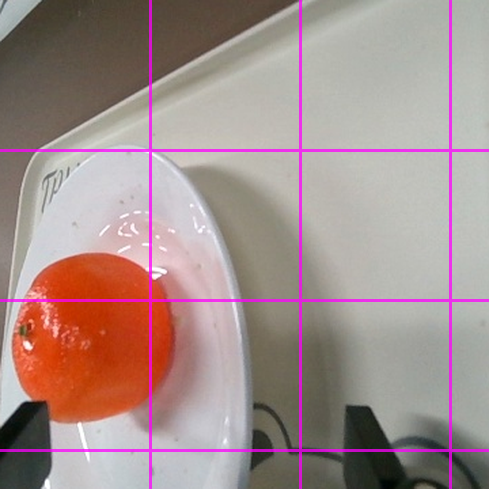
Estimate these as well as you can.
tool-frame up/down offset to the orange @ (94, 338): 1.0 cm up
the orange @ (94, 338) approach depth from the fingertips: 4.8 cm
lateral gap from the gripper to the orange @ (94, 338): 4.5 cm left
